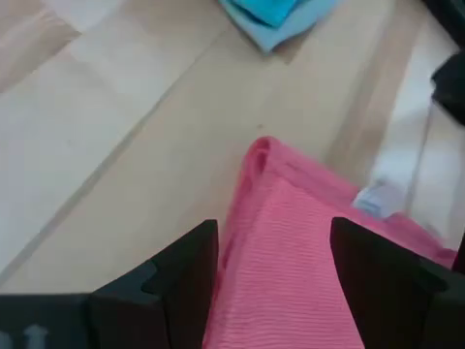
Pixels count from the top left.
<question>Is the white tag seen at (377, 200) inside 19cm of the manipulator's finger tips?
1: Yes
2: No</question>
<answer>1</answer>
<question>I want to know the distance between the gripper fingertips and the pink cloth seen at (290, 223).
1: 3.6cm
2: 5.7cm
3: 2.3cm
4: 9.0cm</question>
<answer>2</answer>
